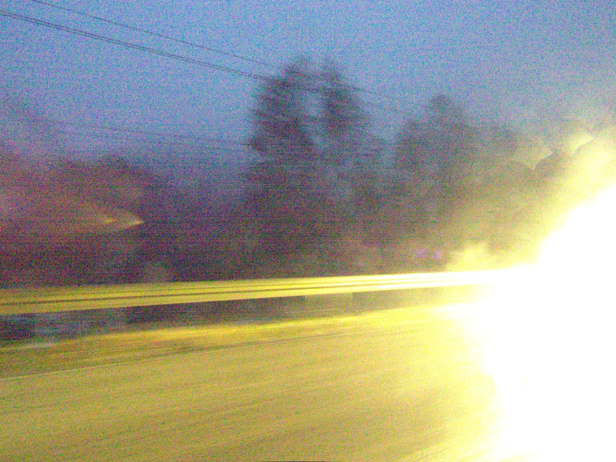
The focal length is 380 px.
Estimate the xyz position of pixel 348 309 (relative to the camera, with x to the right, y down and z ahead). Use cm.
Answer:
(292, 543, 2717)

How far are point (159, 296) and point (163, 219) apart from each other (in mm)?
16378

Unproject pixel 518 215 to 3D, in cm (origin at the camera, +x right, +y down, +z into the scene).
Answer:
(2053, -142, 3733)

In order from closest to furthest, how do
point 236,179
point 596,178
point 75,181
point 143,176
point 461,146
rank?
point 461,146, point 236,179, point 596,178, point 75,181, point 143,176

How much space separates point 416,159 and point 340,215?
9355 millimetres

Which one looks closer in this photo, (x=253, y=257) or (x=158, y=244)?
(x=158, y=244)

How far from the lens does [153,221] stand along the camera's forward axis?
21460mm

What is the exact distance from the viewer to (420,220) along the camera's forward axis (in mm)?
39608

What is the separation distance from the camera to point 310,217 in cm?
2849

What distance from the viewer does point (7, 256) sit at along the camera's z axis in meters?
18.0

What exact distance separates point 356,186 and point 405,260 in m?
9.57

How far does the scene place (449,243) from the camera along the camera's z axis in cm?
3612

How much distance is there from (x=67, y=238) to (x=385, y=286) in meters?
20.5

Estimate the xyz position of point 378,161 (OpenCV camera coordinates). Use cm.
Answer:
(615, -589, 3344)

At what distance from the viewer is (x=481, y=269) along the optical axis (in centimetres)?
929

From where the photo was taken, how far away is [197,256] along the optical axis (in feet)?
200

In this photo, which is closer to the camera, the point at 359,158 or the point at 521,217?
the point at 359,158

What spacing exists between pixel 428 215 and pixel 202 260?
3727cm

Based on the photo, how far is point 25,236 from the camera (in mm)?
18015

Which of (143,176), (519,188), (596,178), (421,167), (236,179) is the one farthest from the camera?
(143,176)

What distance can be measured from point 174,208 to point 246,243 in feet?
159

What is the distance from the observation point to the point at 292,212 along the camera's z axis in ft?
85.1

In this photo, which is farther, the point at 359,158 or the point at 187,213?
the point at 187,213
